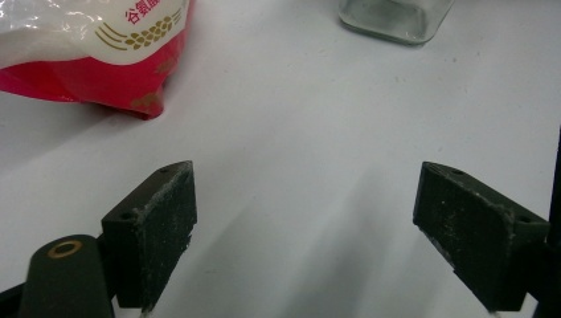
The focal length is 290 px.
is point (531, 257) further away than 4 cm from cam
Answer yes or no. Yes
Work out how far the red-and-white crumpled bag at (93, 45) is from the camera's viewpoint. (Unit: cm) ~10.5 cm
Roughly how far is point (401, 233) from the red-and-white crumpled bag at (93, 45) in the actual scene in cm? ~14.6 cm
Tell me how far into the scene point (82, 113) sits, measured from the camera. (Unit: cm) ~14.7 cm
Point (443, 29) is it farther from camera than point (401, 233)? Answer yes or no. Yes
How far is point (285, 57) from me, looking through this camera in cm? ~18.7 cm
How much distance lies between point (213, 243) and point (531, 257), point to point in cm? ~10.0 cm
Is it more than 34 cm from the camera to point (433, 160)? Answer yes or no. No
